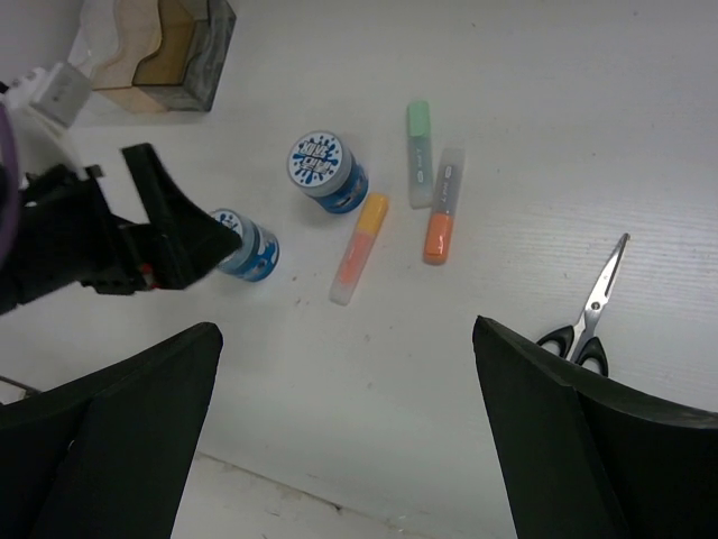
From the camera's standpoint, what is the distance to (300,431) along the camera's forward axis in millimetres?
447

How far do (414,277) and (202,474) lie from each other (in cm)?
30.8

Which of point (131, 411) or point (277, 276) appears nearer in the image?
point (131, 411)

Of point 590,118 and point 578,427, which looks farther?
point 590,118

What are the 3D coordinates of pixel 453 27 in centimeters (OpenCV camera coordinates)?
(10.5, -27.7, 49.8)

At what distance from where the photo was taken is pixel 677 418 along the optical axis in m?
0.065

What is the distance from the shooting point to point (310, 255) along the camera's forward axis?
490 millimetres

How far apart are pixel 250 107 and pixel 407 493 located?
48.5cm

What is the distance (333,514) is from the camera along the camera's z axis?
1.364 ft

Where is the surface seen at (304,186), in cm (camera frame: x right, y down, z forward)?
(-5.5, -8.3, 43.2)

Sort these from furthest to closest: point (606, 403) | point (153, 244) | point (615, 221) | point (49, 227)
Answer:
point (615, 221)
point (153, 244)
point (49, 227)
point (606, 403)

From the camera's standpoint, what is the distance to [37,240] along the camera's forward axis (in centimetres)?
25.7

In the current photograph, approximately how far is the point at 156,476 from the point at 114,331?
53.0 cm

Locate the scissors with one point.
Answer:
[589, 314]

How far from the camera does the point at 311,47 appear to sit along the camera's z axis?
0.561 metres

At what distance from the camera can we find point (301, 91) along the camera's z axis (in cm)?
55.0

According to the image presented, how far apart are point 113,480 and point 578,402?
0.089 m

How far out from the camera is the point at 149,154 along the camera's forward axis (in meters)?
0.286
